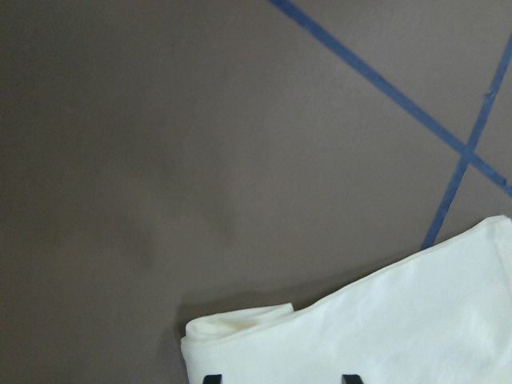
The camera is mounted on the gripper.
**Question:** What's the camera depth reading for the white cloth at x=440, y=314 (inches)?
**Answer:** 11.2

